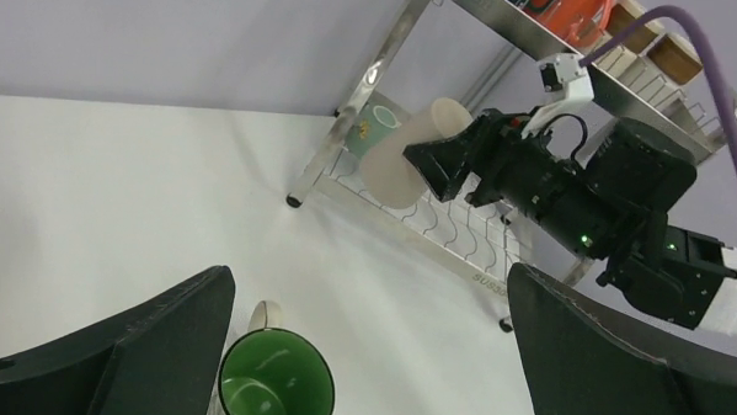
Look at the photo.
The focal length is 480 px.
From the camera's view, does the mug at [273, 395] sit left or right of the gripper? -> left
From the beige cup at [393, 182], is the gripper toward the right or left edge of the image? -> left
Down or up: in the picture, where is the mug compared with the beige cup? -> down
